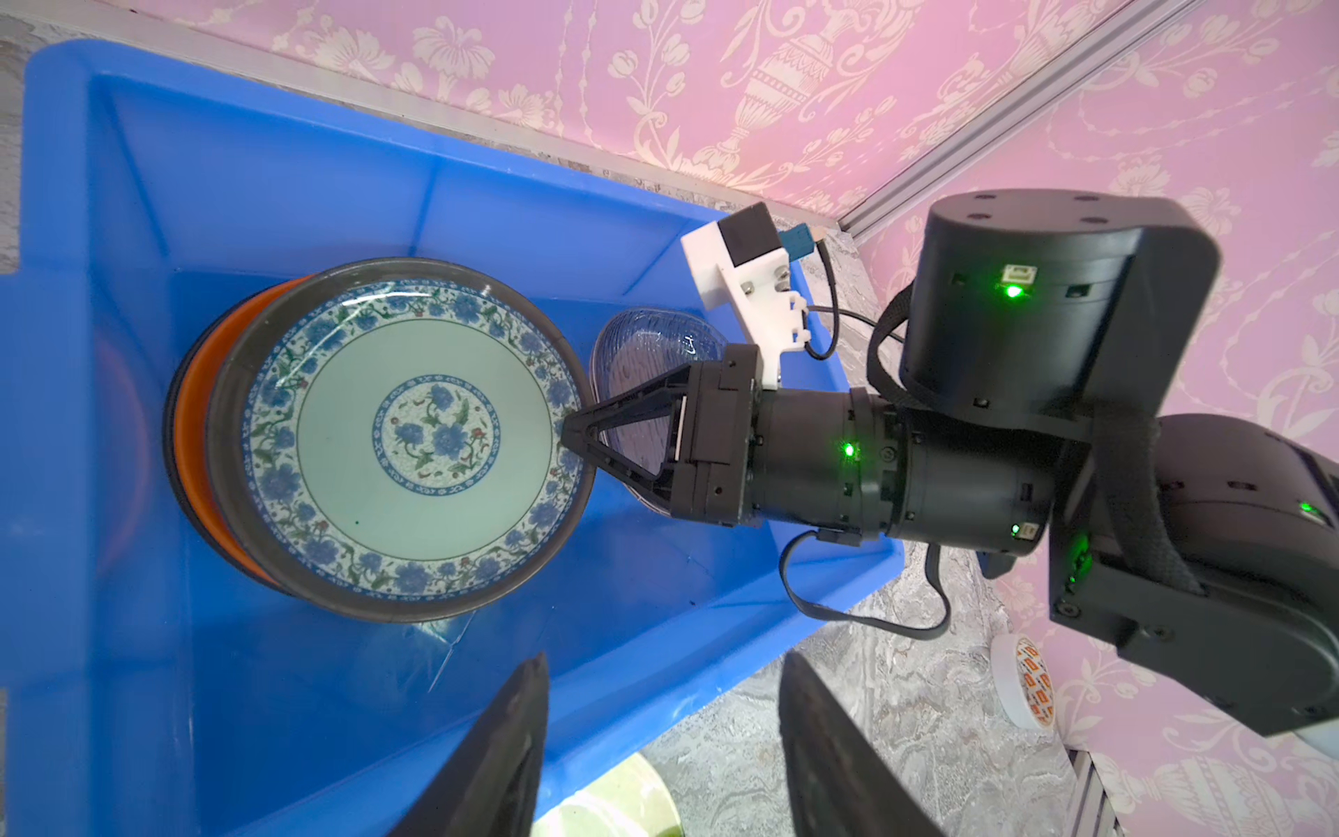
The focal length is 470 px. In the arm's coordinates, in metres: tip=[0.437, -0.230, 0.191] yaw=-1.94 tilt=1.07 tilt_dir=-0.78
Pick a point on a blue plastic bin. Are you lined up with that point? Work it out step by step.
Blue plastic bin: pixel (211, 707)
Where the gripper would land, going straight down: (442, 674)
Gap right in the picture ≈ -0.078 m
Gap up in the picture ≈ -0.009 m
Picture right, in the arm's axes = (cos(yaw), sin(yaw)) = (cos(-1.94), sin(-1.94)) = (-0.361, -0.933)
Picture up, in the arm's axes = (-sin(yaw), cos(yaw)) = (0.933, -0.361)
Move = gap right × picture right + gap up × picture up = -0.078 × (-0.361, -0.933) + (-0.009) × (0.933, -0.361) = (0.020, 0.076) m
Goal = tip + move = (0.437, -0.230) + (0.020, 0.076) = (0.457, -0.154) m
Length of the move = √(0.020² + 0.076²) = 0.079 m
Lined up (within 0.02 m)? 0.079 ≥ 0.02, so no
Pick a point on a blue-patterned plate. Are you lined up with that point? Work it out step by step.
Blue-patterned plate: pixel (402, 489)
Where the gripper would land, going straight down: (442, 674)
Gap right in the picture ≈ -0.037 m
Gap up in the picture ≈ 0.068 m
Picture right, in the arm's axes = (cos(yaw), sin(yaw)) = (cos(-1.94), sin(-1.94)) = (-0.361, -0.933)
Picture up, in the arm's axes = (-sin(yaw), cos(yaw)) = (0.933, -0.361)
Move = gap right × picture right + gap up × picture up = -0.037 × (-0.361, -0.933) + 0.068 × (0.933, -0.361) = (0.077, 0.010) m
Goal = tip + move = (0.437, -0.230) + (0.077, 0.010) = (0.514, -0.220) m
Length of the move = √(0.077² + 0.010²) = 0.078 m
Lined up (within 0.02 m)? 0.078 ≥ 0.02, so no
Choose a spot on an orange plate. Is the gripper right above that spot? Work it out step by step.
Orange plate: pixel (197, 381)
Where the gripper would land, going straight down: (442, 674)
Gap right in the picture ≈ -0.112 m
Gap up in the picture ≈ 0.092 m
Picture right, in the arm's axes = (cos(yaw), sin(yaw)) = (cos(-1.94), sin(-1.94)) = (-0.361, -0.933)
Picture up, in the arm's axes = (-sin(yaw), cos(yaw)) = (0.933, -0.361)
Move = gap right × picture right + gap up × picture up = -0.112 × (-0.361, -0.933) + 0.092 × (0.933, -0.361) = (0.126, 0.071) m
Goal = tip + move = (0.437, -0.230) + (0.126, 0.071) = (0.563, -0.159) m
Length of the move = √(0.126² + 0.071²) = 0.145 m
Lined up (within 0.02 m)? 0.145 ≥ 0.02, so no
